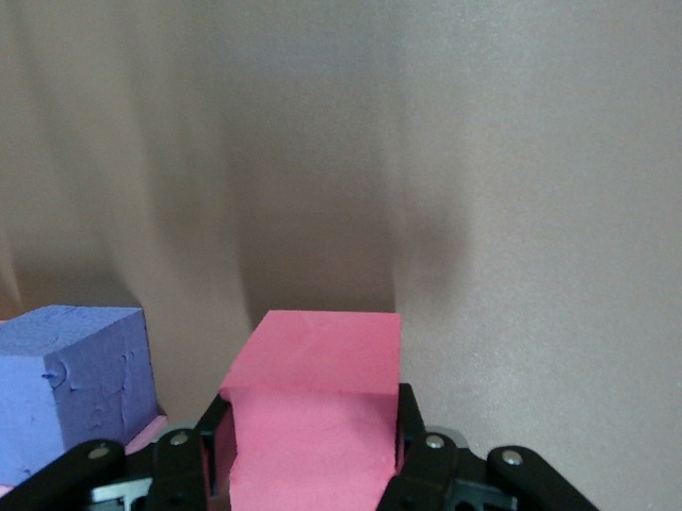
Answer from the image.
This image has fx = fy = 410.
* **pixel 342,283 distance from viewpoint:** 19.4 cm
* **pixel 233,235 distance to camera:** 19.9 cm
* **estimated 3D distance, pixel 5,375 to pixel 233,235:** 10.6 cm
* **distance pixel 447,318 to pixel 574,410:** 7.2 cm
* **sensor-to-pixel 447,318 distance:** 18.8 cm
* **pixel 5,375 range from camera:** 16.4 cm
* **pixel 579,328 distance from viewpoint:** 18.0 cm
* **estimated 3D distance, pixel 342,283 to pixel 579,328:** 10.6 cm
